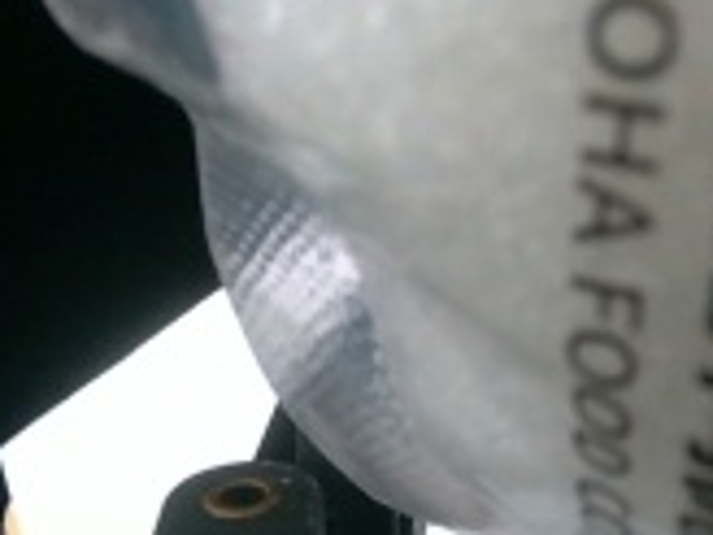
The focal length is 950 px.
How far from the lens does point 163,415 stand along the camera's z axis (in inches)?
14.43

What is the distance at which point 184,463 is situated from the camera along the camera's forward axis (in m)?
0.343

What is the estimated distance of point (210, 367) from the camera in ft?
1.232

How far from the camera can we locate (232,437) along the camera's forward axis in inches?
13.43

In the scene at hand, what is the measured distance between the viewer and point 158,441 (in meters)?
0.357
